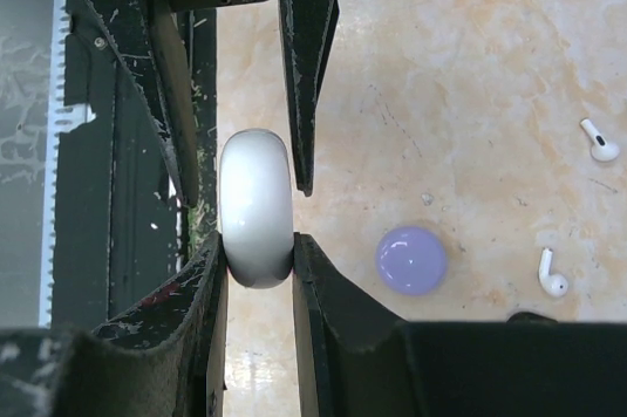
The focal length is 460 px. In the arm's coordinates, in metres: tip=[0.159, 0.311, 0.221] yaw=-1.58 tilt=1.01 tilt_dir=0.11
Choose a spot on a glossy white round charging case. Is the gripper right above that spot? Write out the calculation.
Glossy white round charging case: at (253, 166)
Going straight down, the gripper lands at: (267, 241)
Error right in the image ~ 0.000 m
Error up in the image ~ 0.020 m
Image right, in the arm's axes = (cos(yaw), sin(yaw)) = (cos(-1.58), sin(-1.58)) = (-0.009, -1.000)
Image up, in the arm's axes = (-sin(yaw), cos(yaw)) = (1.000, -0.009)
Move = error right * image right + error up * image up = 0.000 * (-0.009, -1.000) + 0.020 * (1.000, -0.009) = (0.020, 0.000) m
Target = tip + move = (0.159, 0.311) + (0.020, 0.000) = (0.179, 0.311) m
Distance to move = sqrt(0.020**2 + 0.000**2) = 0.02000 m
Lined up (within 0.02 m)? 0.02000 >= 0.02, so no
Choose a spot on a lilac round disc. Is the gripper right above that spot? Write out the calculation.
Lilac round disc: at (410, 257)
Going straight down, the gripper lands at: (267, 241)
Error right in the image ~ 0.067 m
Error up in the image ~ -0.012 m
Image right, in the arm's axes = (cos(yaw), sin(yaw)) = (cos(-1.58), sin(-1.58)) = (-0.009, -1.000)
Image up, in the arm's axes = (-sin(yaw), cos(yaw)) = (1.000, -0.009)
Move = error right * image right + error up * image up = 0.067 * (-0.009, -1.000) + (-0.012) * (1.000, -0.009) = (-0.013, -0.067) m
Target = tip + move = (0.159, 0.311) + (-0.013, -0.067) = (0.146, 0.244) m
Distance to move = sqrt((-0.013)**2 + (-0.067)**2) = 0.068 m
Lined up (within 0.02 m)? 0.068 >= 0.02, so no
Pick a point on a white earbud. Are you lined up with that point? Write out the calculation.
White earbud: at (553, 284)
Going straight down, the gripper lands at: (267, 241)
Error right in the image ~ 0.162 m
Error up in the image ~ -0.030 m
Image right, in the arm's axes = (cos(yaw), sin(yaw)) = (cos(-1.58), sin(-1.58)) = (-0.009, -1.000)
Image up, in the arm's axes = (-sin(yaw), cos(yaw)) = (1.000, -0.009)
Move = error right * image right + error up * image up = 0.162 * (-0.009, -1.000) + (-0.030) * (1.000, -0.009) = (-0.031, -0.162) m
Target = tip + move = (0.159, 0.311) + (-0.031, -0.162) = (0.128, 0.149) m
Distance to move = sqrt((-0.031)**2 + (-0.162)**2) = 0.165 m
Lined up (within 0.02 m)? 0.165 >= 0.02, so no
